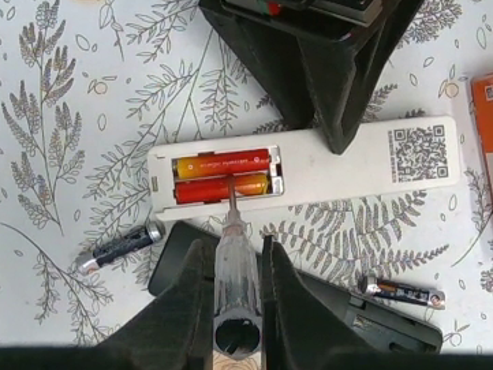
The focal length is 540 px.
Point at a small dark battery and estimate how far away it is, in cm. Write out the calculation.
Position in the image: (148, 234)
Opposite edges: (77, 267), (163, 227)
Apparent size = √((163 - 77)² + (267 - 227)²) = 95 px
Real size ≈ 4.5 cm
Distance from the camera = focal length · real size / apparent size = 540 · 4.5 / 95 = 25.6 cm
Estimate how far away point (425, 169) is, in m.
0.26
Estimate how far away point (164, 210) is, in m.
0.25
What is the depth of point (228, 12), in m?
0.21
